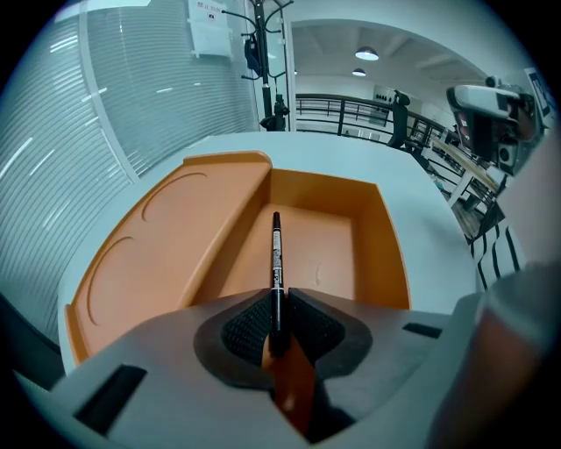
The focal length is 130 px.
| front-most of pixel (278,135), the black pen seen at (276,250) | The black pen seen at (276,250). |
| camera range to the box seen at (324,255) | 0.14 m. |
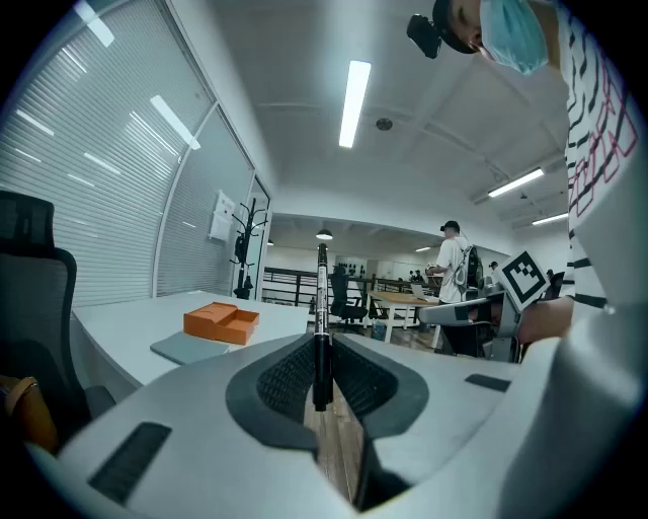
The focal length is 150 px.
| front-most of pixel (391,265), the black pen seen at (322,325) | The black pen seen at (322,325). |
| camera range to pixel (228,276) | 1.68 m. |
